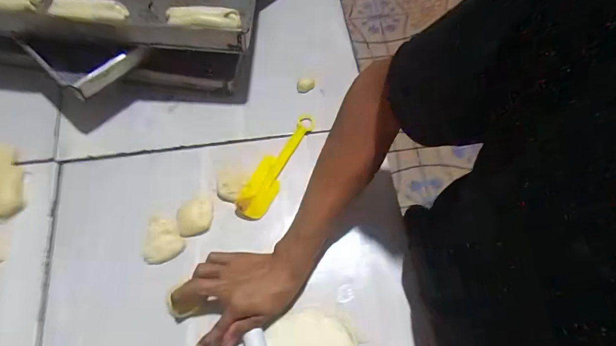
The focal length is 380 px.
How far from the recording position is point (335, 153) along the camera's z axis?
429mm

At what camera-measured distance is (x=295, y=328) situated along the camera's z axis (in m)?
0.484

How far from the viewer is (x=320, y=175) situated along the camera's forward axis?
1.436 feet

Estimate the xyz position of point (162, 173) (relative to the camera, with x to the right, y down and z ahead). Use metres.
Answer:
(-0.257, 0.000, 0.664)

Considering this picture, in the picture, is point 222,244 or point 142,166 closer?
point 222,244

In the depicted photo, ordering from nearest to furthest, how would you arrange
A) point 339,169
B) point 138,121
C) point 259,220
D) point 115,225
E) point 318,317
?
point 339,169, point 318,317, point 259,220, point 138,121, point 115,225

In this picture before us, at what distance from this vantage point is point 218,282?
44.8 cm

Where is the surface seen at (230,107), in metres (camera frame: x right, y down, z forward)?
(-0.126, -0.107, 0.614)

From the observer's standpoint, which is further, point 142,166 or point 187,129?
point 142,166

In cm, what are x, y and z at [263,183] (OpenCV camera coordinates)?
(-6.5, 1.5, 55.0)

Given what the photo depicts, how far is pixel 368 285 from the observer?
506 mm

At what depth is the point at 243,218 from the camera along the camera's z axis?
54.1cm

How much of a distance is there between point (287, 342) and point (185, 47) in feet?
1.404

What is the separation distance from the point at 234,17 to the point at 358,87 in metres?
0.252

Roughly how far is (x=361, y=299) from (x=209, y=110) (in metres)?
0.371

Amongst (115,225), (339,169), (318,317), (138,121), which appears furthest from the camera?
(115,225)

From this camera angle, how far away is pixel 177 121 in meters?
0.615

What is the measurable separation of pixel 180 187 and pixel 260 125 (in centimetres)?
17.1

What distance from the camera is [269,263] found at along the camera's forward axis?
1.558 ft

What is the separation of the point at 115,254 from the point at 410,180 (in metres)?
0.542

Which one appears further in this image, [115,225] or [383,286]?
[115,225]

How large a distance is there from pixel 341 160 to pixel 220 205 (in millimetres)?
209

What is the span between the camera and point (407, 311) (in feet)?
1.611
